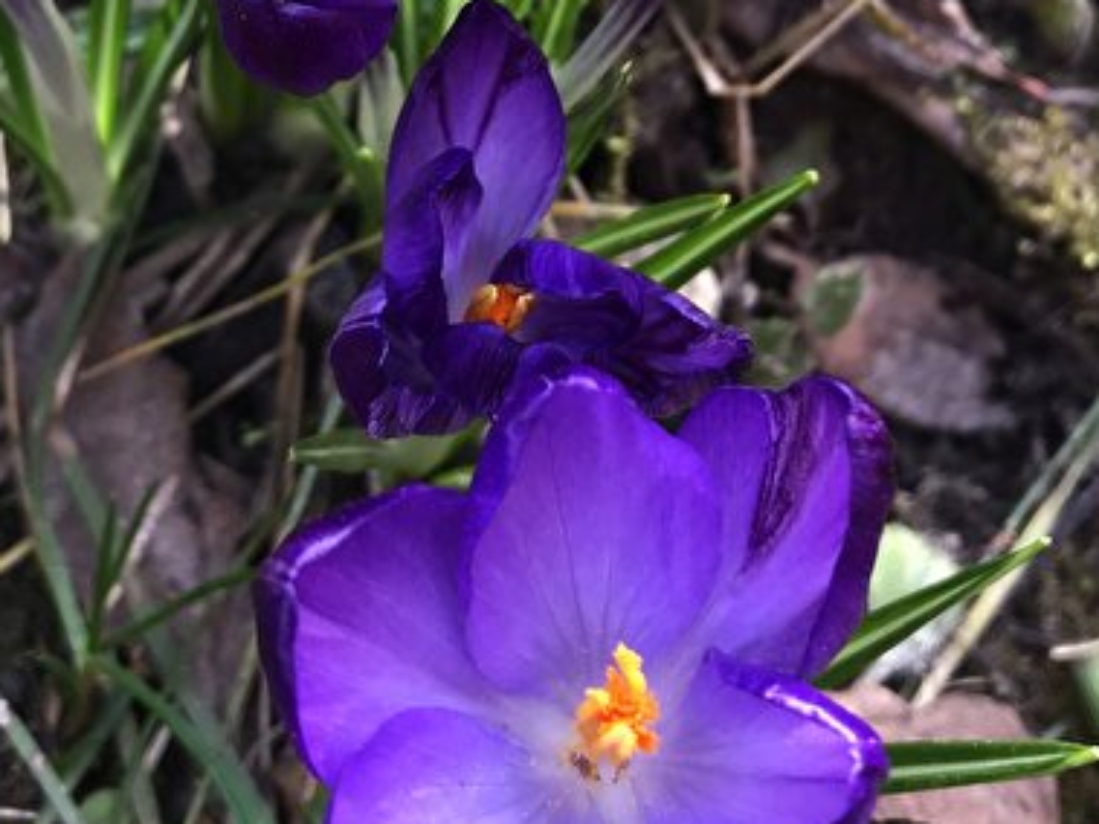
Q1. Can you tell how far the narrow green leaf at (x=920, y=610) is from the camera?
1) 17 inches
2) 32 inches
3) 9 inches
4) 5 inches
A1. 3)

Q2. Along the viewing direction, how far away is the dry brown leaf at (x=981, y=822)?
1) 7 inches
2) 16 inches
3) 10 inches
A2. 3)

